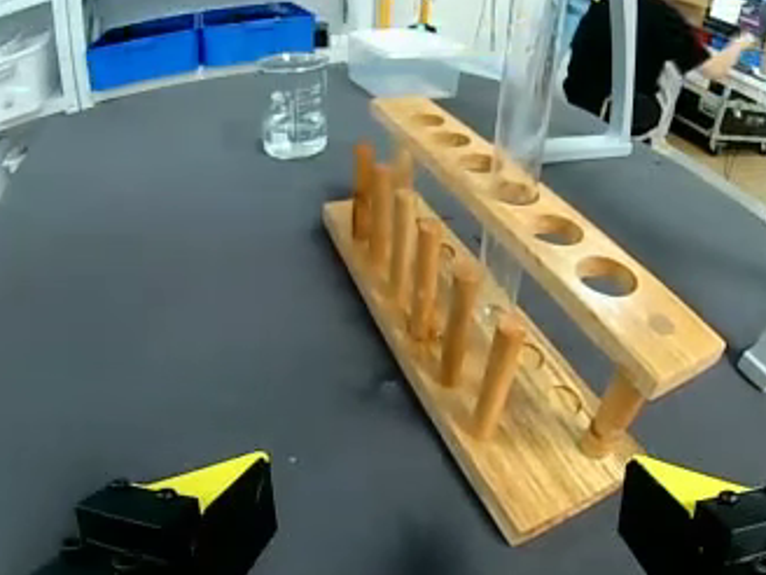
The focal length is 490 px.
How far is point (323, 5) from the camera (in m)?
2.000
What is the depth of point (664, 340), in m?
0.140
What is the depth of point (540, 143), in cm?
18.8
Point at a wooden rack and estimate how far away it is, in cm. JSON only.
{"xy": [542, 449], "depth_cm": 18.8}
